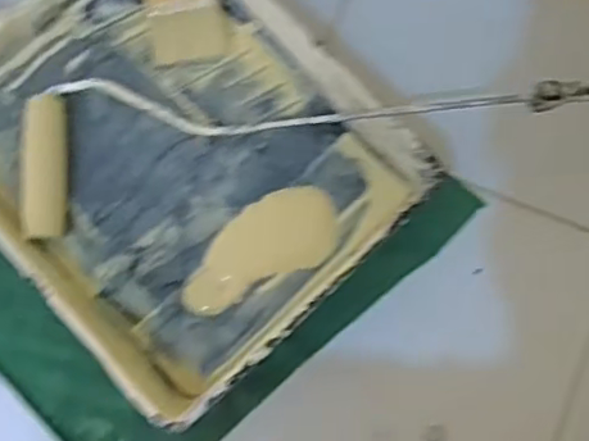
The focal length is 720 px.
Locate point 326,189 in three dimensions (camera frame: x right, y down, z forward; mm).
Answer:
(27, -26, 601)

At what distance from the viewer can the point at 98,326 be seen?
0.571 meters

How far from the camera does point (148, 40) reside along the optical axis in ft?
1.983

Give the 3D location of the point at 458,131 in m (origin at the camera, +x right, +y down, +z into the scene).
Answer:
(0.135, -0.073, 0.587)

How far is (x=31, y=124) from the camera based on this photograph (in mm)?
571

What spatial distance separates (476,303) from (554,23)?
0.288 metres

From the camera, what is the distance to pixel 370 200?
59.7 cm

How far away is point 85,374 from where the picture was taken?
0.584m

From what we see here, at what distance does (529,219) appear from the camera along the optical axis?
57.2 cm

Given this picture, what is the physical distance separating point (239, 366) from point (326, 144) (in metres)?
0.205

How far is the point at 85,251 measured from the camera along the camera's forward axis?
582 mm

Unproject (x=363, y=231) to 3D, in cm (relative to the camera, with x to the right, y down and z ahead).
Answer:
(5.8, 0.9, 59.4)

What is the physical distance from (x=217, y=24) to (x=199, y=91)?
2.25 inches

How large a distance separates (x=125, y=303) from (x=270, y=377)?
0.132 meters

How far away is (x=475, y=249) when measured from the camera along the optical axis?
580 mm

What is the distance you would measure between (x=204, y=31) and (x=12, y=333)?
0.982 ft

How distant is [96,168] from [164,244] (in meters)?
0.084

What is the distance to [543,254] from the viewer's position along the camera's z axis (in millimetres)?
567
